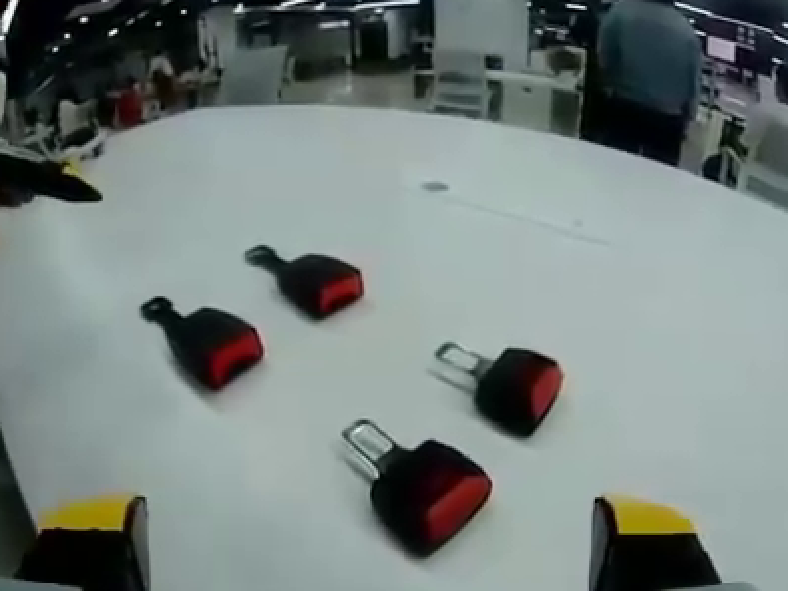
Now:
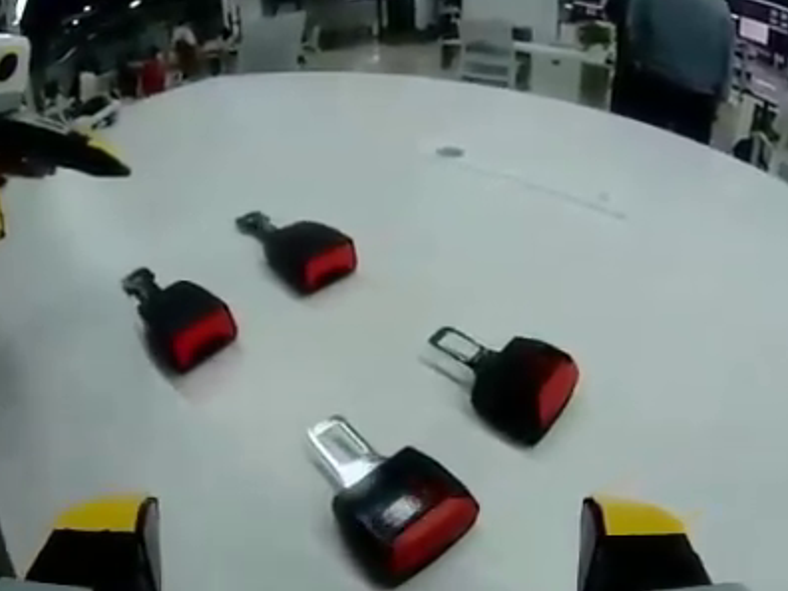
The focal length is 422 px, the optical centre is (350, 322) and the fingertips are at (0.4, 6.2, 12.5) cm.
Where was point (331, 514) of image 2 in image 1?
[368, 500]
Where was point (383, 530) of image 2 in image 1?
[416, 507]
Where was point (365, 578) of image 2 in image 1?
[399, 549]
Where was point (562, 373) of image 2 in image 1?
[548, 376]
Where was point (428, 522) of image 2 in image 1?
[452, 498]
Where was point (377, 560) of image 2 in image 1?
[410, 534]
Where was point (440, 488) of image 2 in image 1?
[461, 470]
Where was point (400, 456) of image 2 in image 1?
[423, 448]
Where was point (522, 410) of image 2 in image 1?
[518, 409]
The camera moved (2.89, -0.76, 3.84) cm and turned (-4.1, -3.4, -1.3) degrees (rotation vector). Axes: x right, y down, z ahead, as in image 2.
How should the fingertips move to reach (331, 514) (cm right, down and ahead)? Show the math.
Match in image 1: (368, 500)
Lens distortion: small
Corrected for the turn = (368, 500) rotated by (4.1, 3.4, 1.3) degrees = (389, 467)
Parallax in x = 389 - 331 = 58 px
Pixels from centre = 389 - 350 = 39 px
Depth = (focal length · move right - pixels from centre · move ahead) / parallax = (422 · 2.89 - 39 · 3.84) / 58 = (1219.58 - 149.76) / 58 = 1069.82 / 58 = 18.4 cm
Right of the camera ≈ -0.9 cm
Down from the camera ≈ 9.1 cm
Offset = (right, down, depth) - fingertips = (-0.9, 9.1, 18.4) - (0.4, 6.2, 12.5) = (-1.3, 2.9, 5.9) cm
Between the fingers? no
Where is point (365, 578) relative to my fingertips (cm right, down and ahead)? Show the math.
Match in image 1: (399, 549)
Lens distortion: significant, but it mostly cancels in the depth
Corrected for the turn = (399, 549) rotated by (4.1, 3.4, 1.3) degrees = (418, 514)
Parallax in y = 514 - 578 = -64 px
Pixels from centre = 514 - 322 = 192 px
Depth = (focal length · move down - pixels from centre · move ahead) / parallax = (422 · (-0.76) - 192 · 3.84) / (-64) = (-320.72 - 737.28) / (-64) = -1058 / (-64) = 16.5 cm
Right of the camera ≈ 0.7 cm
Down from the camera ≈ 11.6 cm
Offset = (right, down, depth) - fingertips = (0.7, 11.6, 16.5) - (0.4, 6.2, 12.5) = (0.3, 5.4, 4.0) cm
Between the fingers? no
